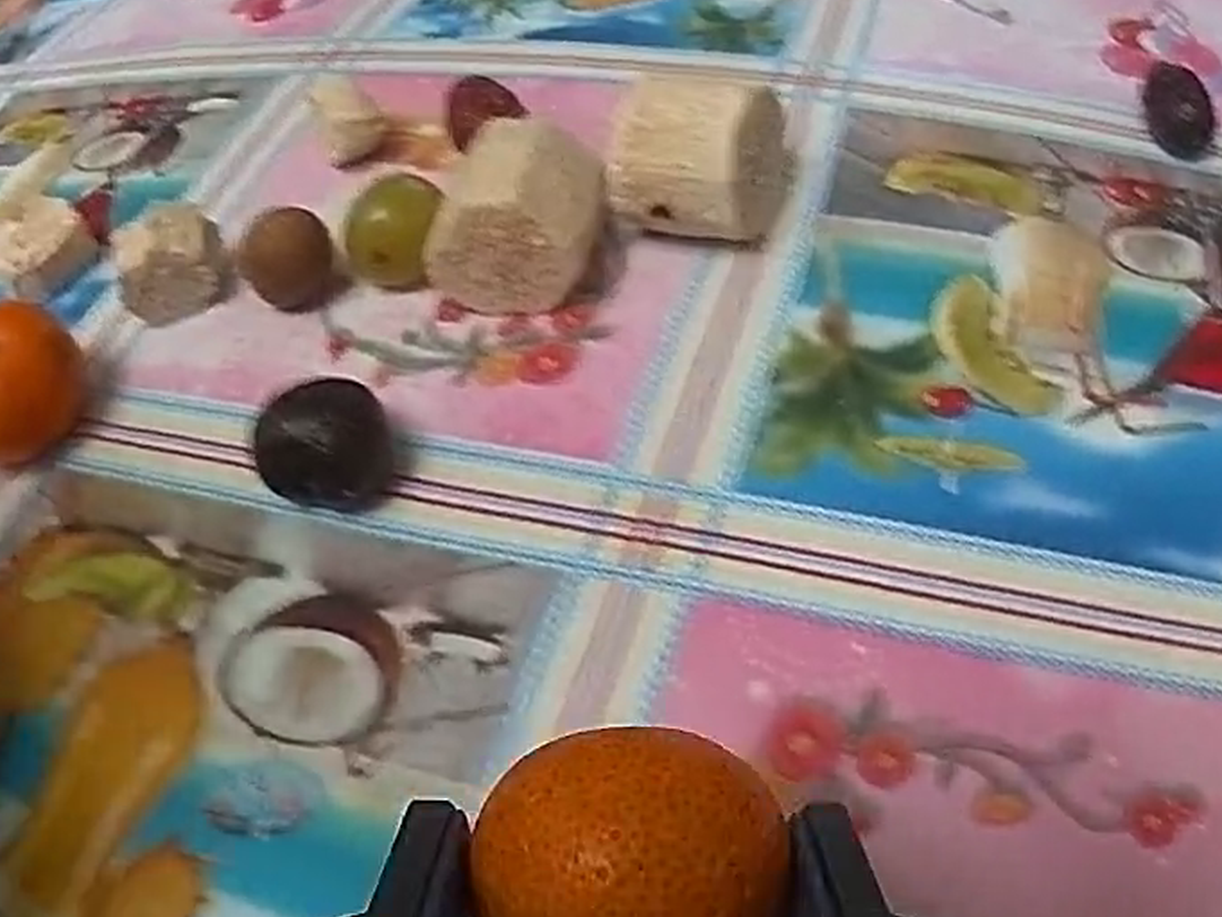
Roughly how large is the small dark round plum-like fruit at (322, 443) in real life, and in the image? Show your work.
True size: about 2.4 cm
Opposite edges: (310, 381), (335, 510)
Size in pixels = sqrt((335 - 310)^2 + (510 - 381)^2) = 131 px
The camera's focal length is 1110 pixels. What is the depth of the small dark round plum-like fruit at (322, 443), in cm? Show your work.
Depth = focal length * true size / size in pixels = 1110 * 2.4 / 131 = 20.3 cm
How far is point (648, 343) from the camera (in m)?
0.216
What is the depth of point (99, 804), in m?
0.168
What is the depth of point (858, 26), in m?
0.285
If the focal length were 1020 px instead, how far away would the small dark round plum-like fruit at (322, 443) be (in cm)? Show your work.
Depth = focal length * true size / size in pixels = 1020 * 2.4 / 131 = 18.7 cm
